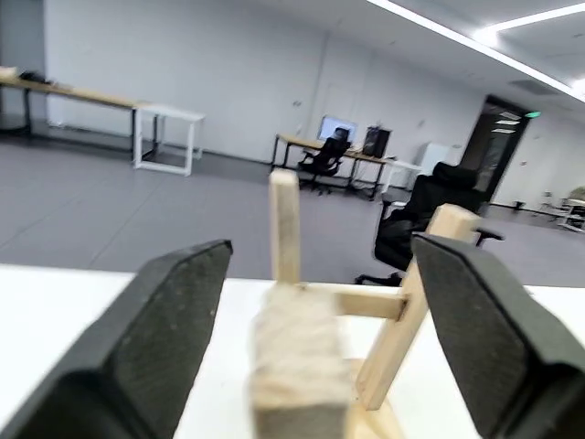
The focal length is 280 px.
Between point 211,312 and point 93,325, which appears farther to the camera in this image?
point 211,312

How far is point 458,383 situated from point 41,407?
0.084m

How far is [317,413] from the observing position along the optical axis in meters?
0.113

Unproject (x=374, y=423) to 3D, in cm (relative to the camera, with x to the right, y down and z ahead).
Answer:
(6.8, 18.4, 26.9)

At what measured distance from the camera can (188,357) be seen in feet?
0.226

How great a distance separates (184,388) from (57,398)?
0.096 feet

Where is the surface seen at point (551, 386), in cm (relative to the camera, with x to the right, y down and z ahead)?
(4.2, 2.6, 4.6)

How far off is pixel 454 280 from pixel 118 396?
7.7 cm

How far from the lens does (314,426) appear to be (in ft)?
0.375

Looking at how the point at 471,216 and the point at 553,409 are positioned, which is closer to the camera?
the point at 553,409

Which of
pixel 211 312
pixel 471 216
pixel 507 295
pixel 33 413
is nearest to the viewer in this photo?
pixel 33 413

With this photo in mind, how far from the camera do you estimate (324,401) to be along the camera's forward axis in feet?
0.373

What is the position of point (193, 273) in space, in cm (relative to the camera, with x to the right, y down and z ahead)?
(-3.0, 1.1, 7.4)

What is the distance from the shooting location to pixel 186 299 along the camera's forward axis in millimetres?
69

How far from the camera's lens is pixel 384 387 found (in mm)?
264

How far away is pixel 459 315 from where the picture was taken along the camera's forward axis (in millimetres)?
69

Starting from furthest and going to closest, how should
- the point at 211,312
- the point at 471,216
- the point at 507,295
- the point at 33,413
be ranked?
the point at 471,216, the point at 211,312, the point at 507,295, the point at 33,413

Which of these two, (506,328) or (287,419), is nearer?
(506,328)

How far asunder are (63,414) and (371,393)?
0.923 ft

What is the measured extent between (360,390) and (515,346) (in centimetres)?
27.2

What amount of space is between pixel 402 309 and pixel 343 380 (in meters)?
0.131

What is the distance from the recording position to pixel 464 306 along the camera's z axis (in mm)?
67

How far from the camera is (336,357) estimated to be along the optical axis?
0.448 feet
